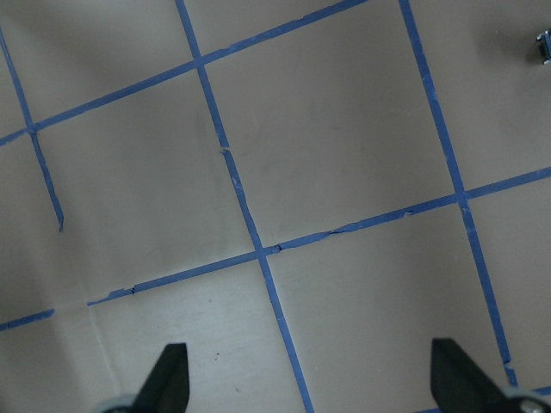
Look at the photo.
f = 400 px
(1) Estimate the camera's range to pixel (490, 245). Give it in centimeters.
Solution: 44.2 cm
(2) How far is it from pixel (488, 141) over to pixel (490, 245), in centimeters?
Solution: 11.4 cm
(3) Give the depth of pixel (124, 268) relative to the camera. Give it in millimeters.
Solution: 521 mm
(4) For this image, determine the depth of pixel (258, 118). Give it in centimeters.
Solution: 47.0 cm
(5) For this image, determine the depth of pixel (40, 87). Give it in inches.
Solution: 20.2 in
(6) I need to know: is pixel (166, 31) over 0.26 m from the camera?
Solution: yep
